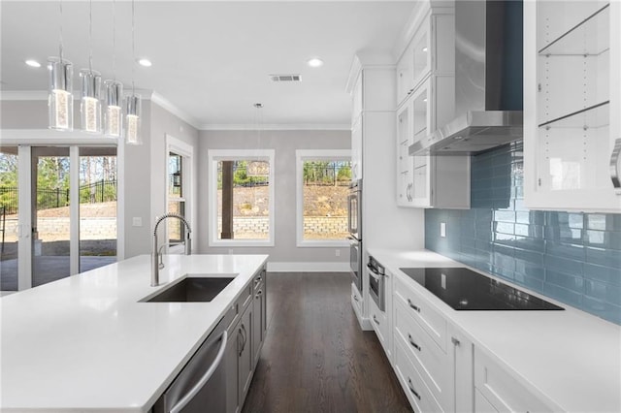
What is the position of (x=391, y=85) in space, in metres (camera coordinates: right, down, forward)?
(0.85, -1.27, 3.40)

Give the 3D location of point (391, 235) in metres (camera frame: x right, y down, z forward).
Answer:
(0.85, 0.30, 3.42)

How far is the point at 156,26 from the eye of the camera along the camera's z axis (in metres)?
2.77

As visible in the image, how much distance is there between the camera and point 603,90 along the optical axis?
1049 mm

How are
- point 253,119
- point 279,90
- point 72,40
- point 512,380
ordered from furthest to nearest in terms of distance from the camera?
1. point 253,119
2. point 279,90
3. point 72,40
4. point 512,380

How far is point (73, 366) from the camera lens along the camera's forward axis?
3.17 feet

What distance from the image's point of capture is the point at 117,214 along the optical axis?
442 centimetres

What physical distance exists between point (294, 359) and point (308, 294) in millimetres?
1931

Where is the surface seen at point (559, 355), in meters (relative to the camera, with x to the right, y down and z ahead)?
(0.80, 0.48, 1.04)

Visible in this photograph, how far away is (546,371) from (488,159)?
165cm

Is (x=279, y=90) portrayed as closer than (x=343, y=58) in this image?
No

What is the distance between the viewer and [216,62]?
349cm

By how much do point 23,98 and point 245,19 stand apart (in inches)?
149

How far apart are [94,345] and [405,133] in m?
2.88

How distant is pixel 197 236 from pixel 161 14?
4.38 meters

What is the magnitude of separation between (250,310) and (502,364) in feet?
5.25

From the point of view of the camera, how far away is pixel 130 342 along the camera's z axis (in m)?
1.14

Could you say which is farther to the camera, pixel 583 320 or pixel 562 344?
pixel 583 320

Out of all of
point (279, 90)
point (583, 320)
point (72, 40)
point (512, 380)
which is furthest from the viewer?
point (279, 90)

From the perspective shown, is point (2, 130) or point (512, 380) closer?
point (512, 380)

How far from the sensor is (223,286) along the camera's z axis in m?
2.29

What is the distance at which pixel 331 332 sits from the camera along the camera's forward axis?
3395 mm

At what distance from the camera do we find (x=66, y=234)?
14.9 ft
